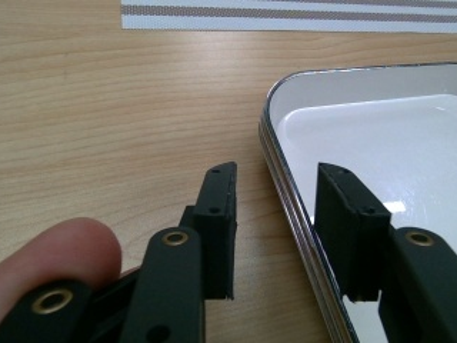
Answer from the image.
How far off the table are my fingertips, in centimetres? The drop is 2.8 cm.
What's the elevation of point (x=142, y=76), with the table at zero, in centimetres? Its height is 0.0 cm.
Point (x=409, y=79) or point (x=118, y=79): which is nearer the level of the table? Point (x=118, y=79) is lower.
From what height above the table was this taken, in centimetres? The camera is at 12.4 cm.
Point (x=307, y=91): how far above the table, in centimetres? It's 1.8 cm up.
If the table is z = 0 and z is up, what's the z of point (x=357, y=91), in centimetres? Its height is 1.6 cm.
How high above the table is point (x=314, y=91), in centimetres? Its height is 1.8 cm.
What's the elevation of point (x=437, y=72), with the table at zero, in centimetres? Its height is 2.6 cm.
